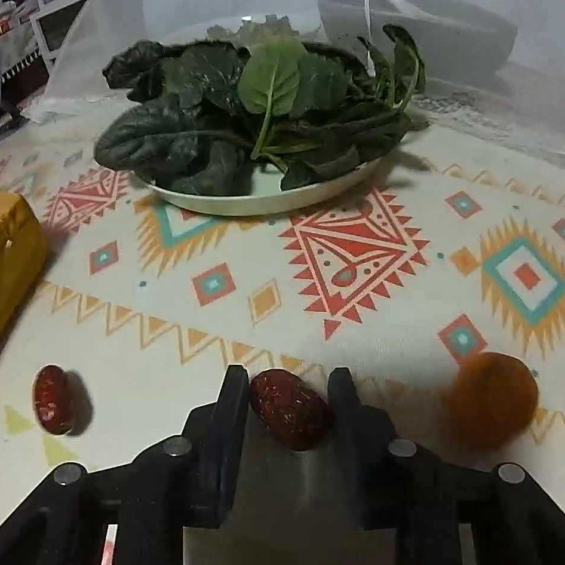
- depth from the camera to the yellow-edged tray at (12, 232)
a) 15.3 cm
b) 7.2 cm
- a)
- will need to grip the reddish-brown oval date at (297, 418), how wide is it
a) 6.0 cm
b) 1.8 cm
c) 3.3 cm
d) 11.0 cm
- b)
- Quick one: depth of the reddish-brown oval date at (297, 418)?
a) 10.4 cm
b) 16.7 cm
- a)
